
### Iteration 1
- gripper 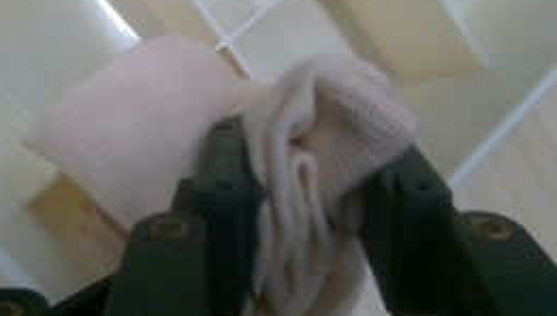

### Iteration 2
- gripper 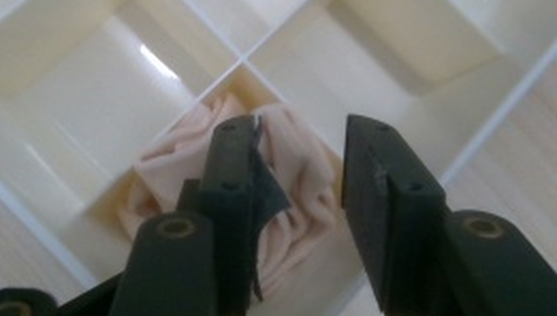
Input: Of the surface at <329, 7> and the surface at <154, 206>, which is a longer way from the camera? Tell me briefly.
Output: The surface at <329, 7>, I'd say.
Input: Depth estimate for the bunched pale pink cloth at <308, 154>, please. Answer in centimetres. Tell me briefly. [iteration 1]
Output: Estimated at 8.7 centimeters.
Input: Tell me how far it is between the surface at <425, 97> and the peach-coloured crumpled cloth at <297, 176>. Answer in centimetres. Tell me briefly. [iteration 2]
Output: About 10.4 centimeters, straight-line.
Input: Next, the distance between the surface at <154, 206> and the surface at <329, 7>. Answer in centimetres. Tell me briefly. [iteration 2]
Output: That's roughly 11.5 centimeters.
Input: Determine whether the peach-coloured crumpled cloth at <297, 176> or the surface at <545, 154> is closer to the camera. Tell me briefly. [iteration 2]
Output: It looks like the peach-coloured crumpled cloth at <297, 176> is nearer.
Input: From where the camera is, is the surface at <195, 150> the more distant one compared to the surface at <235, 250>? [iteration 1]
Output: Yes.
